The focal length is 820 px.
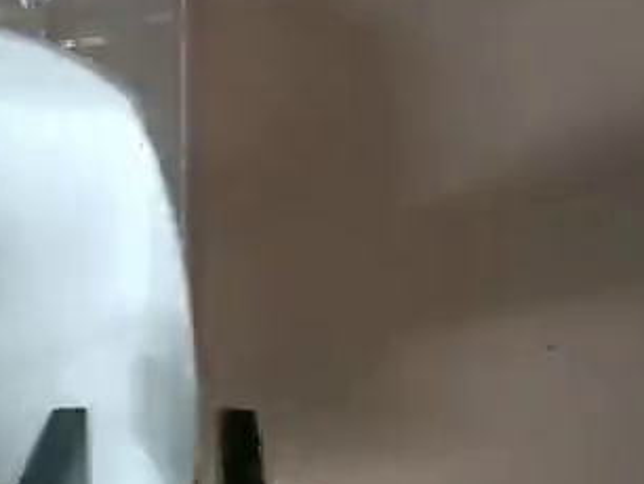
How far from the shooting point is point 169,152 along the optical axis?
0.825 ft

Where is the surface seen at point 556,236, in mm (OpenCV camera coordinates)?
(62, -2, 233)

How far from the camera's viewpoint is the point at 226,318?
26.3 cm

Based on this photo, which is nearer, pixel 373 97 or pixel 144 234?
pixel 144 234

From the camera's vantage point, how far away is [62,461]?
0.421 ft

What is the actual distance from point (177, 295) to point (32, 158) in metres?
0.039

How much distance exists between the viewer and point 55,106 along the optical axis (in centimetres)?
14.9

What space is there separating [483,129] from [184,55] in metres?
0.089

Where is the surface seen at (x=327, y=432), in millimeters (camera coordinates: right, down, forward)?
(1, 60, 265)

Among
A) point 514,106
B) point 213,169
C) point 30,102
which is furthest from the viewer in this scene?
point 213,169

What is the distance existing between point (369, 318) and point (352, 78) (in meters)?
0.072

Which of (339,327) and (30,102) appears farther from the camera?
(339,327)

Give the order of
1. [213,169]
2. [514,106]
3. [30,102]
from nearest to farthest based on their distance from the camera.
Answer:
[30,102] < [514,106] < [213,169]

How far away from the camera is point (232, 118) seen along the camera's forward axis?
244 millimetres

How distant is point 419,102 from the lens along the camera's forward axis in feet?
0.758

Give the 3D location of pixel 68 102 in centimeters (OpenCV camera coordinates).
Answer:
(-4.8, -2.6, 14.8)

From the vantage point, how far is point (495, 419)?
0.824 feet

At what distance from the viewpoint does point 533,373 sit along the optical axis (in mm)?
245

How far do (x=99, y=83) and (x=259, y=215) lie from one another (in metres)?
0.108

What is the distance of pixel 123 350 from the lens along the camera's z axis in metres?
0.163

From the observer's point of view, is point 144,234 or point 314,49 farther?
point 314,49

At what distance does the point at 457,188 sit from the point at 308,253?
4.8cm

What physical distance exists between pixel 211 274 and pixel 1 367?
96 mm
